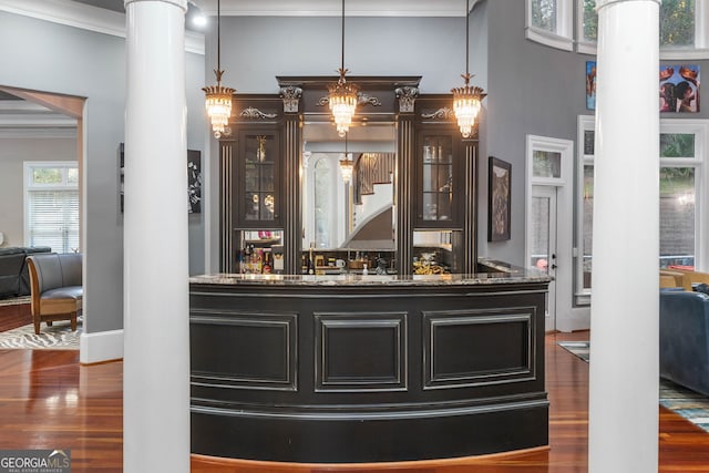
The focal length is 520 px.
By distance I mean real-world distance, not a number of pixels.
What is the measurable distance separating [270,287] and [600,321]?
1.84 meters

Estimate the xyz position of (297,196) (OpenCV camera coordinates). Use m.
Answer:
(-0.58, -0.40, 5.24)

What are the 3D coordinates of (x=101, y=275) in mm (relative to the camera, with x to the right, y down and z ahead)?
(-2722, 417, 5578)

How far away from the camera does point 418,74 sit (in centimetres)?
557

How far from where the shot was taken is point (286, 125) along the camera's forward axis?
17.1 ft

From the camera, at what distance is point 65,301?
6660 millimetres

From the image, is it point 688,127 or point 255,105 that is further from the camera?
point 688,127

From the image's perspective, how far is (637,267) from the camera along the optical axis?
1787 mm

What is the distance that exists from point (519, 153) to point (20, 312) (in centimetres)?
788

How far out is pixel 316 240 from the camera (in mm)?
5328

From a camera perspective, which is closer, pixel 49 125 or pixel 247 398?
pixel 247 398

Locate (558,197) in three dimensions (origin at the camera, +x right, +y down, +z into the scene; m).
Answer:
(2.73, -0.52, 6.92)

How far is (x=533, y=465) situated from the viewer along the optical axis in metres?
3.07

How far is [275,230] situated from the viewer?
536 centimetres

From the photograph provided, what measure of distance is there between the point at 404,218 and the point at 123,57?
362 cm

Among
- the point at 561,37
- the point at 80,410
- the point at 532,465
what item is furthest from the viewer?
the point at 561,37

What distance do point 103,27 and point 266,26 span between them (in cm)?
174

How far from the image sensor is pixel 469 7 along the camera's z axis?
5406mm

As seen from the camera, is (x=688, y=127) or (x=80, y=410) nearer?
(x=80, y=410)

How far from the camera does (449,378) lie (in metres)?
3.17

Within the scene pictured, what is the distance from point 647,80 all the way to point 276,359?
2.36 meters

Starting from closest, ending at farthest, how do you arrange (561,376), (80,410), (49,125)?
(80,410)
(561,376)
(49,125)

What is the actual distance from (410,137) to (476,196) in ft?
2.94
